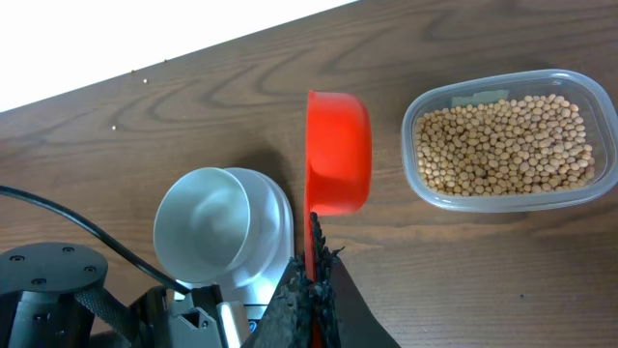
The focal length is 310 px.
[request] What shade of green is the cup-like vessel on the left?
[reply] It isn't green; it's white
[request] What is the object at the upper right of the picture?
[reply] A clear container of beige beans
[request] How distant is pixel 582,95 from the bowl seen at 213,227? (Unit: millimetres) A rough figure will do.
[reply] 387mm
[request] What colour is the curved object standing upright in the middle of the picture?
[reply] It is bright orange-red.
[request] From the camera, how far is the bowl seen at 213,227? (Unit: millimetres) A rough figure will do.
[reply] 379mm
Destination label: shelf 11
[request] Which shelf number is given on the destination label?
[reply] The label gives shelf 11.
